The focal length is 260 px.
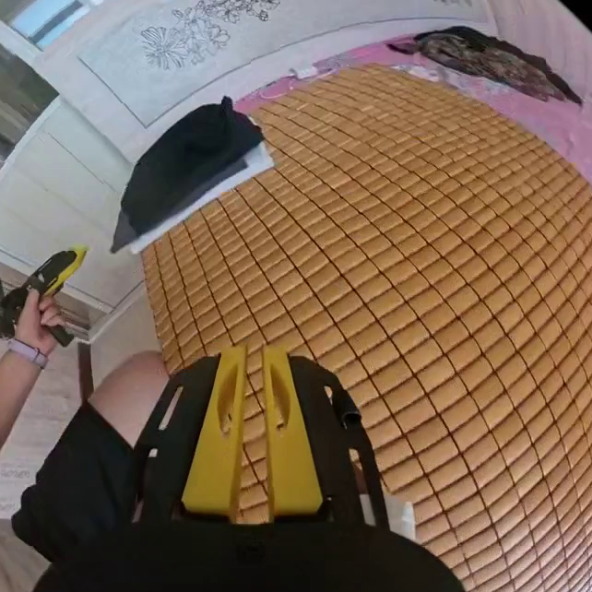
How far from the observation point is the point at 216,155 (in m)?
0.43

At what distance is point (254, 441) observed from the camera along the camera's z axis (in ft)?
0.80

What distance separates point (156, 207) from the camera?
17.64 inches

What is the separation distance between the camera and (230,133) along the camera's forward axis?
0.42 meters

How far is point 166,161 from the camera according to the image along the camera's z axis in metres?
0.48

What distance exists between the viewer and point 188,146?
0.46 metres

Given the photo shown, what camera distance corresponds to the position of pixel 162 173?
47.0 centimetres

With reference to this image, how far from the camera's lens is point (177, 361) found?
0.33m
